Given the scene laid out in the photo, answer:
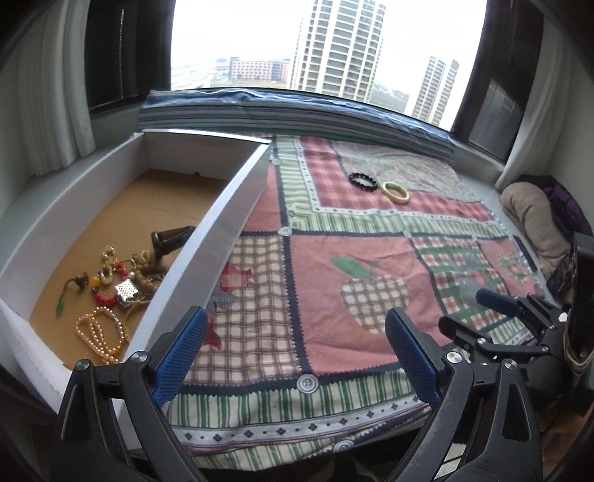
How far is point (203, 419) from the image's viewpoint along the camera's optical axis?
0.167m

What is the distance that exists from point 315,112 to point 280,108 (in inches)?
4.33

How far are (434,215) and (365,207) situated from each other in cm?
20.0

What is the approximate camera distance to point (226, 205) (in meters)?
0.255

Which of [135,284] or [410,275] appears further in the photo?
[410,275]

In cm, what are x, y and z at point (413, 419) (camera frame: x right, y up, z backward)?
(14.2, -20.9, -18.9)

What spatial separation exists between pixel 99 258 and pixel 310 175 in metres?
0.464

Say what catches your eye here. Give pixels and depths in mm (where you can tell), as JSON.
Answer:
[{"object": "black bead bracelet", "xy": [362, 181]}, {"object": "cream bangle", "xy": [395, 192]}, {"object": "patchwork cloth", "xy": [334, 281], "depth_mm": 323}, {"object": "white box", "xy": [237, 192], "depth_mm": 283}, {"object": "beige cushion", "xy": [534, 215]}]

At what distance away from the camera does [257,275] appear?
0.311 metres

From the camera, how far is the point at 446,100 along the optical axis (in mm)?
721

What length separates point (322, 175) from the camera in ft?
1.721

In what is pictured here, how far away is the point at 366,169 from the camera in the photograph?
584 mm

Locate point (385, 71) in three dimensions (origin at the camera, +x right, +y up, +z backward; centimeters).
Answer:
(35.1, 67.6, -64.6)

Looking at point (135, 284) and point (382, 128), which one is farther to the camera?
point (382, 128)

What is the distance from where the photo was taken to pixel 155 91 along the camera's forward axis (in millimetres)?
531

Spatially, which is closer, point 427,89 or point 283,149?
point 283,149

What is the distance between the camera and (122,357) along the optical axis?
190mm

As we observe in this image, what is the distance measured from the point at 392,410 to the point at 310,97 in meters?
0.831
